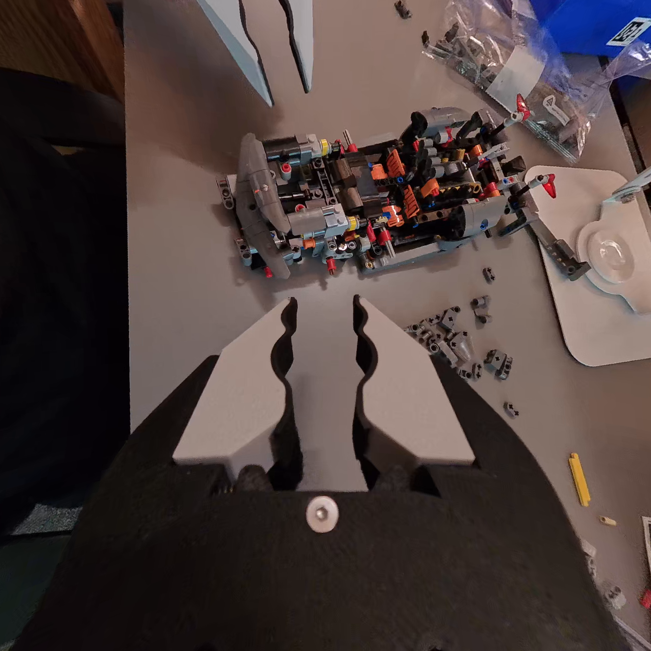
- Please report the distance between the lens and pixel (572,246). Roughly is fine. Answer in a sentence.
- The range from the camera to pixel (572,246) is 12 inches.
- Pixel (28,222) nearer to the lens than pixel (490,310)?
- Yes
- Range to pixel (627,99)? Roughly is fine. Answer in a sentence.
- From where the picture was taken, pixel (627,99) is about 15 inches away.
- Need to know if pixel (293,22) is further from the camera than pixel (418,190).
- No
- the depth at pixel (73,328)? Roughly is fine. Answer in a sentence.
- The camera is separated from pixel (73,328) by 8 inches.
